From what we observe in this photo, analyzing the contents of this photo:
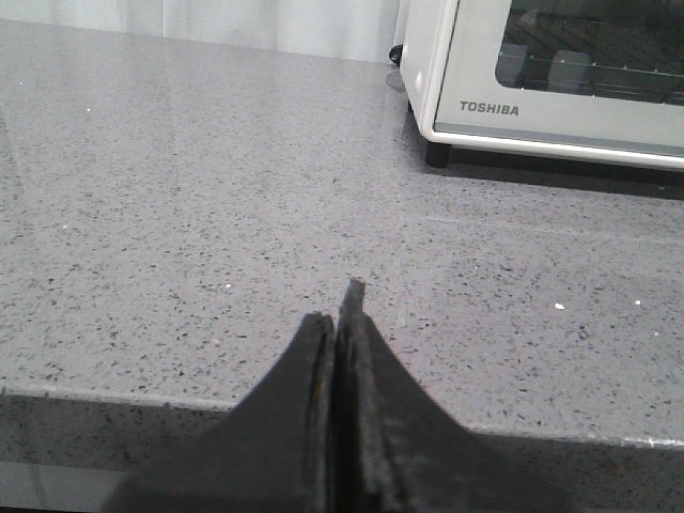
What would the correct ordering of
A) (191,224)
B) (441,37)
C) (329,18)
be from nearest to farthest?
(191,224) < (441,37) < (329,18)

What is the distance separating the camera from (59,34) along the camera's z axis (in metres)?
0.681

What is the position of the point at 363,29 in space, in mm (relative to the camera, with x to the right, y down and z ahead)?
(29, -279, 721)

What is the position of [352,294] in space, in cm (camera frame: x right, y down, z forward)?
(0.2, 1.6, 13.6)

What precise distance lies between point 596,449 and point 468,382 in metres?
0.049

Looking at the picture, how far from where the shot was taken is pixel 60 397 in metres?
0.181

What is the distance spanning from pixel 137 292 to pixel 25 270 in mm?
53

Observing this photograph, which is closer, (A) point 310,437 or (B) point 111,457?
(A) point 310,437

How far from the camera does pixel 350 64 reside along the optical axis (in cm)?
71.2

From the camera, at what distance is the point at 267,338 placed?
8.49 inches

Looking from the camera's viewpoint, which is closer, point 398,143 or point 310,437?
point 310,437

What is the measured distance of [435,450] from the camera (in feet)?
0.219

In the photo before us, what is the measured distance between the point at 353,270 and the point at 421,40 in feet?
0.776

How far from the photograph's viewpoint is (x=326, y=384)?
0.099 meters

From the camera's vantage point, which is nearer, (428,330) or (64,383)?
(64,383)

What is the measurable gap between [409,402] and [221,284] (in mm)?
177

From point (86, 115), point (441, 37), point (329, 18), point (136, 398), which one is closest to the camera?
point (136, 398)

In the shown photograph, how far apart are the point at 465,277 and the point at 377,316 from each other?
0.201ft

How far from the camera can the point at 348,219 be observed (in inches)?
12.35

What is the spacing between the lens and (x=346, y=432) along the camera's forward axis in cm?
9.1

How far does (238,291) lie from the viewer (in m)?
0.241

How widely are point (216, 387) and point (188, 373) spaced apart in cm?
1.3

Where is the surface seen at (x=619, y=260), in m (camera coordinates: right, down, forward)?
(0.158, 0.016, 0.302)
